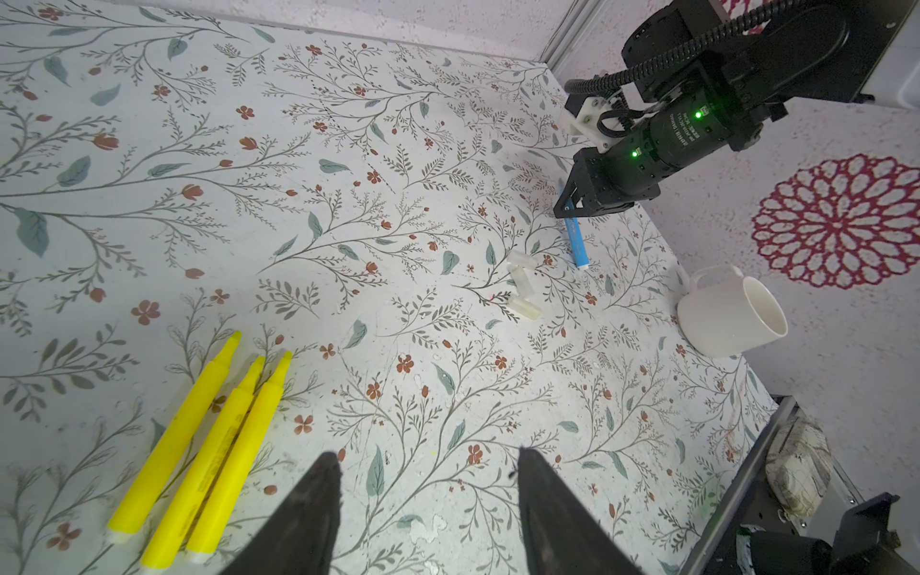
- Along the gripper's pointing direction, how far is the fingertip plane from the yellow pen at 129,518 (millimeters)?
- The yellow pen at 129,518 is 40 mm ahead.
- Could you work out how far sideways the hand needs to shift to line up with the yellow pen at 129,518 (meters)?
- Probably 0.168 m left.
